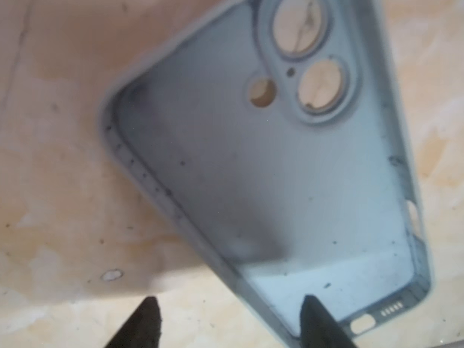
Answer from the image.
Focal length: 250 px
- Break down the path from the hand to the light blue phone case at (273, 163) into its three gripper-frame parts. Give it in centimetres. Round it. Answer in JSON. Use signs: + is right and up and forward.
- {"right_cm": 2, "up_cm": 5, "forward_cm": 1}
